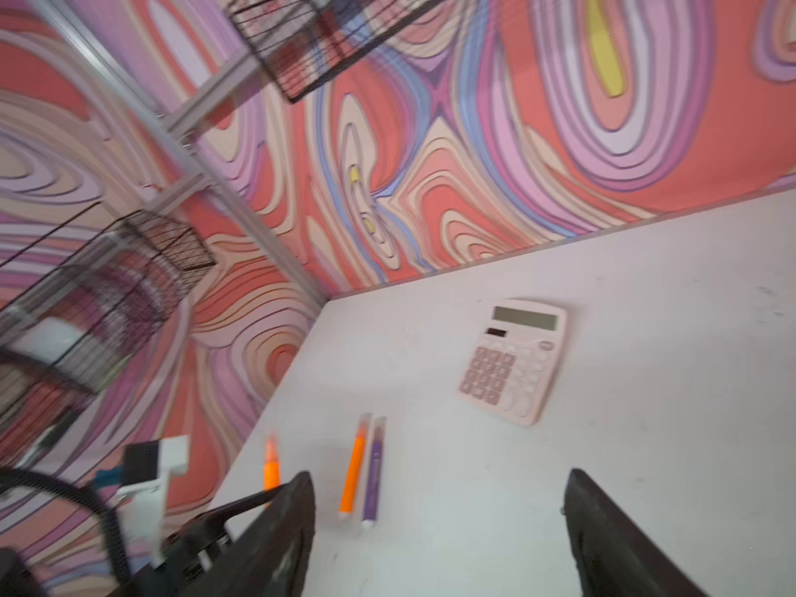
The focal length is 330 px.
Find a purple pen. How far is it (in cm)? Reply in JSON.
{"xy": [371, 496], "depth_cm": 42.5}
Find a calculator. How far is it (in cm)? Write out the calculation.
Pixel: (504, 384)
Edges: (494, 412), (535, 301)
Apparent span = √((535 − 494)² + (412 − 301)²) = 118 px
True span ≈ 14.7 cm
Distance = focal length × true span ÷ apparent span = 330 × 14.7 ÷ 118 = 41.1 cm
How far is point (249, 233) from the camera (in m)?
0.78
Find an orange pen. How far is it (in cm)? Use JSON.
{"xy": [365, 417], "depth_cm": 52.9}
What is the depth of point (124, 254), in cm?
56.6
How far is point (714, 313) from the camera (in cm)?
37.2
